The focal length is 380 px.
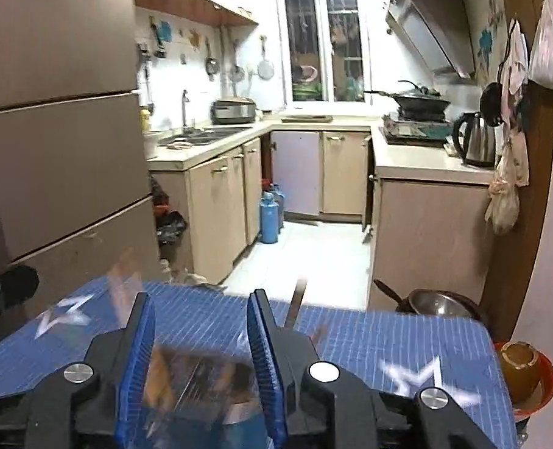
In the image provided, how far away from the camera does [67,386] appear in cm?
6.5

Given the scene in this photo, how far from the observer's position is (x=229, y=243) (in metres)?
2.142

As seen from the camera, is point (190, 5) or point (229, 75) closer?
point (190, 5)

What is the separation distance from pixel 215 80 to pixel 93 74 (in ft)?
7.563

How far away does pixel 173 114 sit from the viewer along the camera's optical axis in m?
2.409

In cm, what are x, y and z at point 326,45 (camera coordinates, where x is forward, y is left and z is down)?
(305.7, -49.7, -155.5)

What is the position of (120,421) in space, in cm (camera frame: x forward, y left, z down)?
(6.3, 2.9, 4.0)

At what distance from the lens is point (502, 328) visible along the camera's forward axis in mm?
1200

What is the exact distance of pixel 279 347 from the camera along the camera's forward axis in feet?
0.311

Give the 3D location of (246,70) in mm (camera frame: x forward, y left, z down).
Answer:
(3131, 231, -1354)

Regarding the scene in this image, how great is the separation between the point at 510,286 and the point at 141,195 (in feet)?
4.392

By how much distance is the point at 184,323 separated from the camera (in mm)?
590

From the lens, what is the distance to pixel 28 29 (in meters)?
0.632

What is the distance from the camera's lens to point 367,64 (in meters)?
3.022

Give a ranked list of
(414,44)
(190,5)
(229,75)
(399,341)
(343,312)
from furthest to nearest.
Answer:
(229,75) > (414,44) > (190,5) > (343,312) > (399,341)

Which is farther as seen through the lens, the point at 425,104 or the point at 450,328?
the point at 425,104

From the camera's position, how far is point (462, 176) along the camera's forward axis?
128.3 centimetres

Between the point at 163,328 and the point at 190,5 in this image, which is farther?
the point at 190,5

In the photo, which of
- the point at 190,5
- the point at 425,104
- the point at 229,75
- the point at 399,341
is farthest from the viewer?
the point at 229,75

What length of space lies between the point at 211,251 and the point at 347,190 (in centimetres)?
137.2

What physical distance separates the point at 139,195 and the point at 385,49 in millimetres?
2645

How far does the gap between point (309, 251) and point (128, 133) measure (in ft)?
5.675

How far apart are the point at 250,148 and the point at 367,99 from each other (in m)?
1.389
